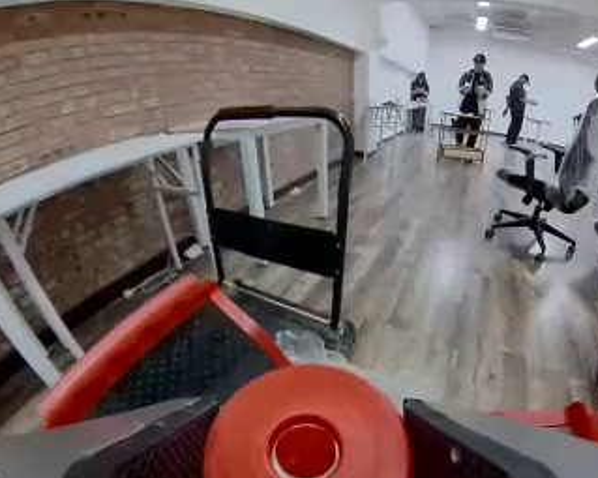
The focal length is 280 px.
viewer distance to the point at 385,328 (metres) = 1.108
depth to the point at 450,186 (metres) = 2.737
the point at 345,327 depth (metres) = 0.890
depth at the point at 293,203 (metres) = 2.432
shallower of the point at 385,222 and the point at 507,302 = point at 507,302
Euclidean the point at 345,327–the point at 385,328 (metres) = 0.311
